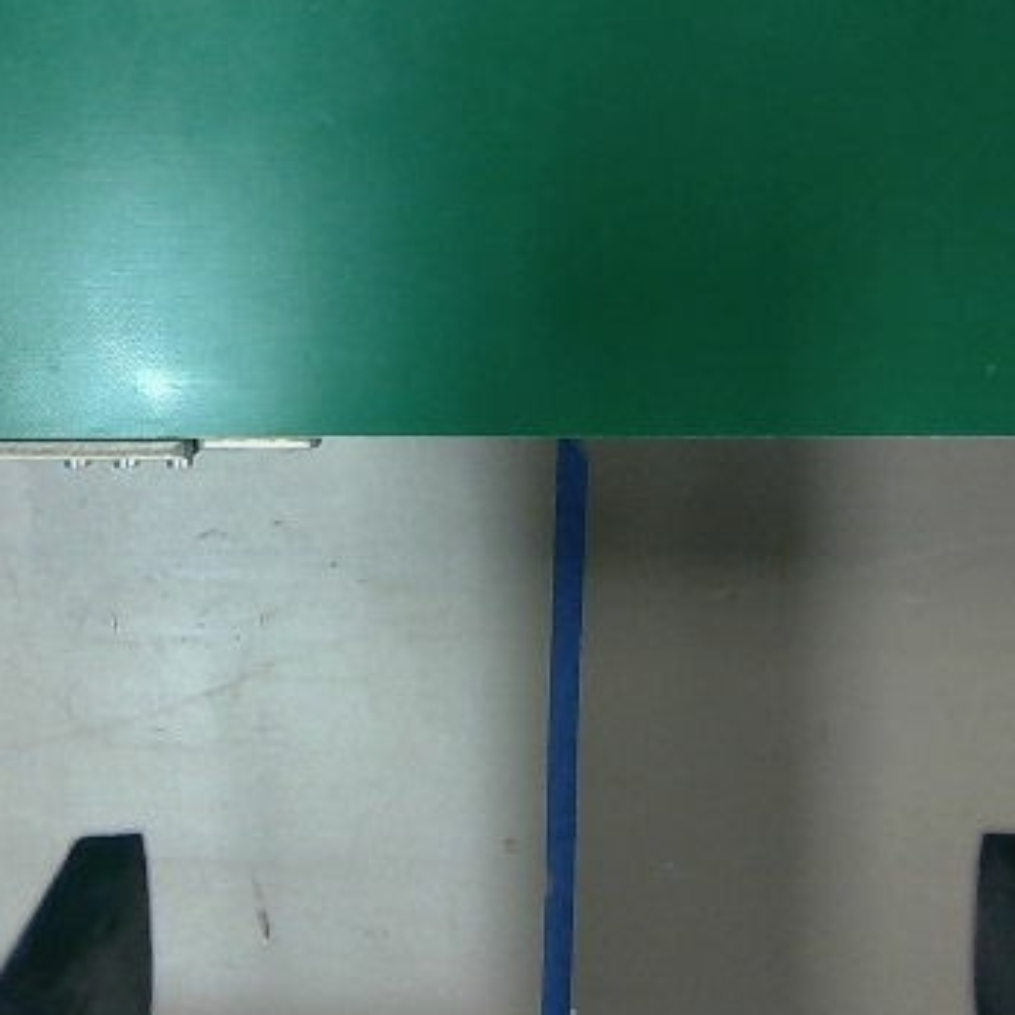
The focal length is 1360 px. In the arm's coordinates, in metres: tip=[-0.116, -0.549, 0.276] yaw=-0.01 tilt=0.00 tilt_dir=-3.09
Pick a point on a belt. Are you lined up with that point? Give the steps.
Belt: at (639, 150)
Going straight down, the gripper lands at: (517, 452)
Error right in the image ≈ 0.033 m
Error up in the image ≈ 0.092 m
Image right, in the arm's axes = (cos(yaw), sin(yaw)) = (cos(-0.01), sin(-0.01)) = (1.000, -0.010)
Image up, in the arm's axes = (-sin(yaw), cos(yaw)) = (0.010, 1.000)
Move = error right × image right + error up × image up = 0.033 × (1.000, -0.010) + 0.092 × (0.010, 1.000) = (0.034, 0.092) m
Goal = tip + move = (-0.116, -0.549) + (0.034, 0.092) = (-0.082, -0.457) m
Distance to move = √(0.034² + 0.092²) = 0.098 m
Lined up (within 0.02 m)? 0.098 ≥ 0.02, so no
